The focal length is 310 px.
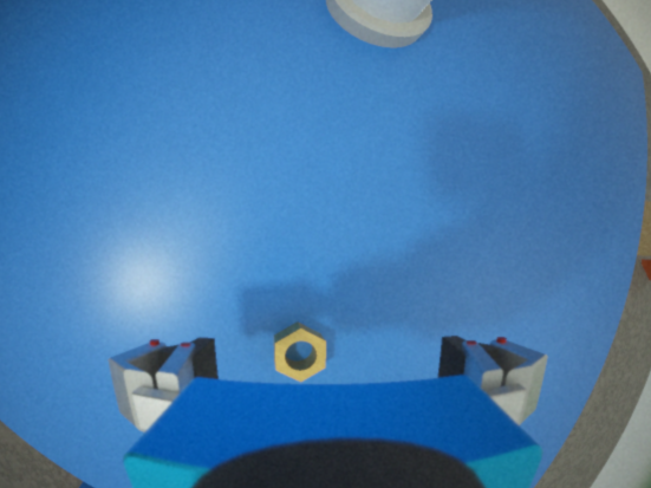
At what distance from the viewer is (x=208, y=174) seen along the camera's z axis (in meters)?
0.19

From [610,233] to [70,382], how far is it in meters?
0.59

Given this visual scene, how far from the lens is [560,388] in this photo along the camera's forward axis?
27.4cm

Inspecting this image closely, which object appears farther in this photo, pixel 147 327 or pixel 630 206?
pixel 630 206

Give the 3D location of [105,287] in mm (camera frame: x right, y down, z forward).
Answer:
(-149, 29, 174)

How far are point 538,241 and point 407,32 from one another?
0.22 m

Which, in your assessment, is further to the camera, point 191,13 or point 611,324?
point 611,324

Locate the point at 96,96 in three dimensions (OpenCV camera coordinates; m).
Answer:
(-0.167, -0.109, 0.168)

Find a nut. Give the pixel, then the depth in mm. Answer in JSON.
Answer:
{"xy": [299, 365], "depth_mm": 196}

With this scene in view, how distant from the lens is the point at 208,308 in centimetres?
19.1

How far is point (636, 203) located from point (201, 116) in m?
0.58

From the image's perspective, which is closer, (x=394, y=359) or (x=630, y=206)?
(x=394, y=359)

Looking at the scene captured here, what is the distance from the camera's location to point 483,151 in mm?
236

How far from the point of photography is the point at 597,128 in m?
0.28

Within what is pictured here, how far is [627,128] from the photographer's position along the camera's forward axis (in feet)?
1.03

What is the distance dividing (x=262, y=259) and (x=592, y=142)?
1.352 ft

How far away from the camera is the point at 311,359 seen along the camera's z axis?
0.20m

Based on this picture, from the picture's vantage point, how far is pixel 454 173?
0.751ft
